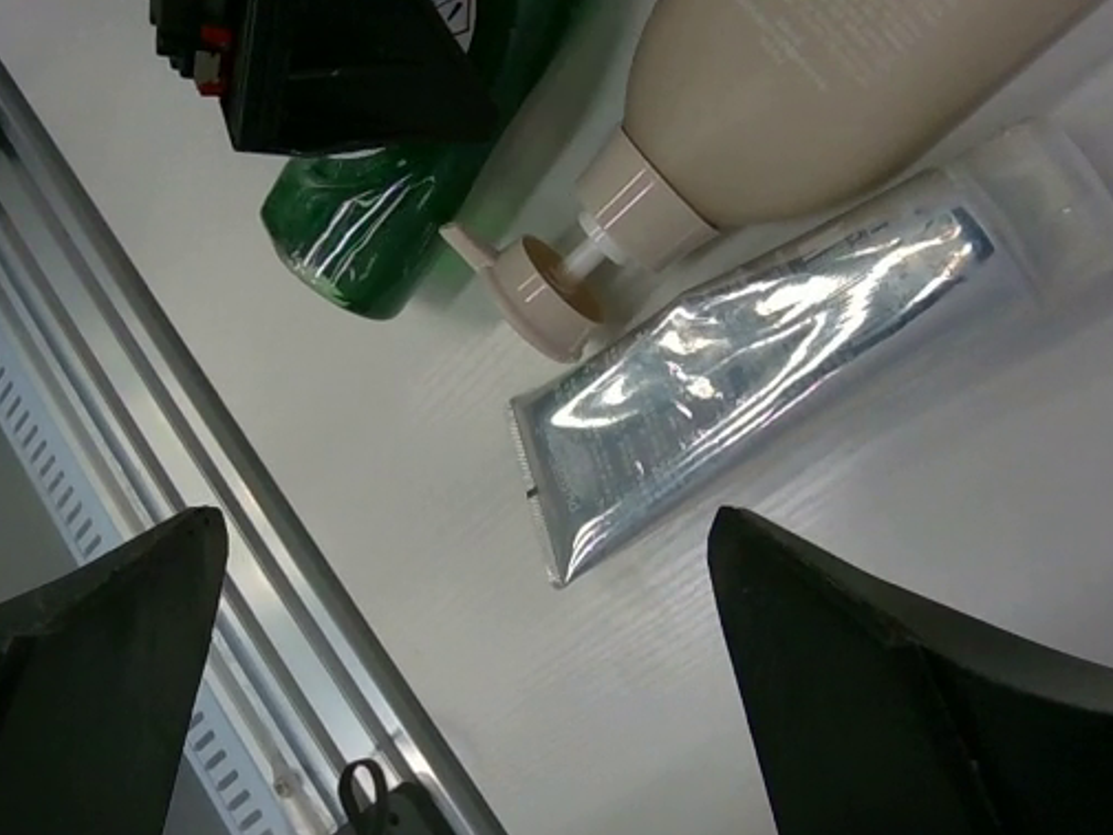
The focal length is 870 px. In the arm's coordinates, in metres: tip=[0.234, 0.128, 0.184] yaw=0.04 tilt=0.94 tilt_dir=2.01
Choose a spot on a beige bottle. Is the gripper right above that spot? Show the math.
Beige bottle: at (849, 12)
Where the gripper would land: (677, 464)
Gap right in the picture: about 0.054 m
Gap up in the picture: about 0.121 m
Picture right, in the arm's axes = (cos(yaw), sin(yaw)) = (cos(0.04), sin(0.04)) = (0.999, 0.040)
Picture up, in the arm's axes = (-sin(yaw), cos(yaw)) = (-0.040, 0.999)
Move = gap right * picture right + gap up * picture up = 0.054 * (0.999, 0.040) + 0.121 * (-0.040, 0.999) = (0.049, 0.123) m
Target = tip + move = (0.234, 0.128) + (0.049, 0.123) = (0.283, 0.251) m
Distance to move = sqrt(0.049^2 + 0.123^2) = 0.132 m
Lined up (within 0.02 m)? 0.132 >= 0.02, so no
